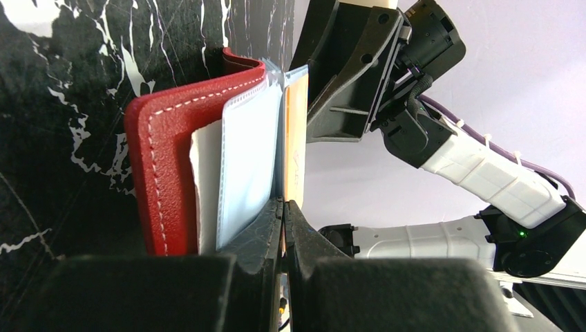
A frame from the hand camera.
Of the spot at column 342, row 214 and the card holder located at column 166, row 160, the shallower in depth is the card holder located at column 166, row 160.
Measured point to point, the card holder located at column 166, row 160 and the spot at column 544, row 192 are 45.3 centimeters apart.
Of the two, the spot at column 88, row 153 and the spot at column 585, row 180, the one nearest the camera is the spot at column 88, row 153.
Of the spot at column 544, row 192 and the spot at column 227, row 128, the one in front from the camera's view is the spot at column 227, row 128.
